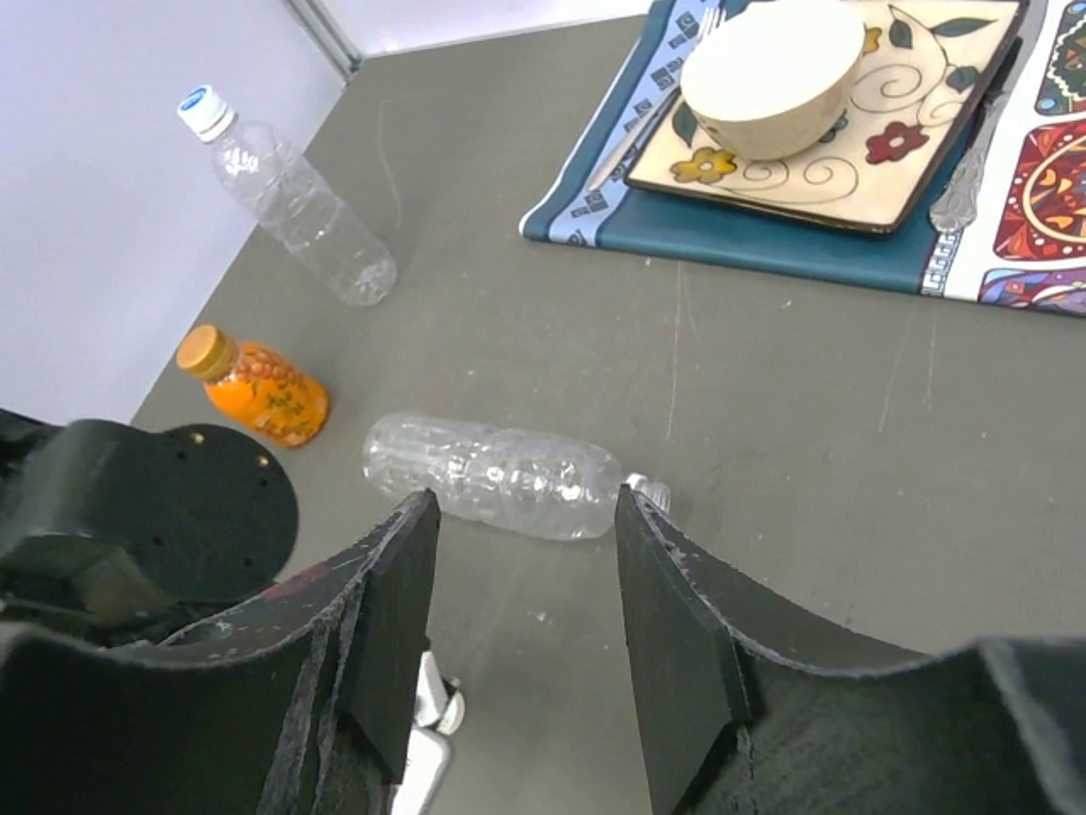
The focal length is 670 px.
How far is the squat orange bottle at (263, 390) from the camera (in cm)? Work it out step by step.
Real size ≈ 12.4 cm
Edges: (180, 345), (323, 423)
Size in the image = sqrt((323 - 180)^2 + (423 - 345)^2) = 163 px
Depth = focal length * real size / size in the image = 670 * 12.4 / 163 = 51.0 cm
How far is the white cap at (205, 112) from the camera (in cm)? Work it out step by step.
Real size ≈ 3.1 cm
Edges: (190, 129), (221, 97)
Size in the image = sqrt((221 - 190)^2 + (129 - 97)^2) = 45 px
Depth = focal length * real size / size in the image = 670 * 3.1 / 45 = 46.2 cm
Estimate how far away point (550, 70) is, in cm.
67.6
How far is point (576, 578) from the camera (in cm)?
40.7
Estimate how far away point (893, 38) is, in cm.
48.3
